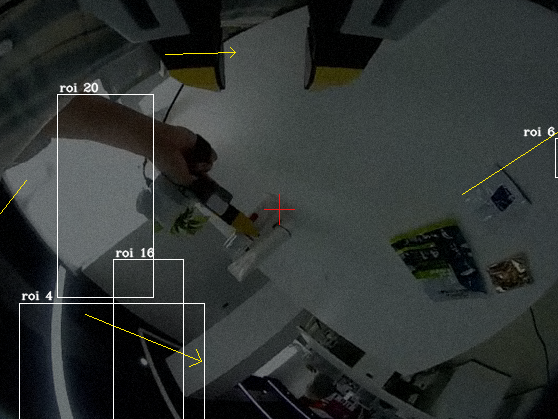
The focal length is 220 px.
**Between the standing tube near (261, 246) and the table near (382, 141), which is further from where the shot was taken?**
the standing tube

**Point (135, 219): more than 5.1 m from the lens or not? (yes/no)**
no

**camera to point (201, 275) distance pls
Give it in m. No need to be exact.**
~3.01 m

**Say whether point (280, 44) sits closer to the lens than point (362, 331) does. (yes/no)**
yes

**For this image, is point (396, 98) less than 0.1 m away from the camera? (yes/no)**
no

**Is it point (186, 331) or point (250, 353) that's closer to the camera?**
point (250, 353)

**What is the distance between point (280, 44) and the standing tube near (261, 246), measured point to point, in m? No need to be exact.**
~0.39 m

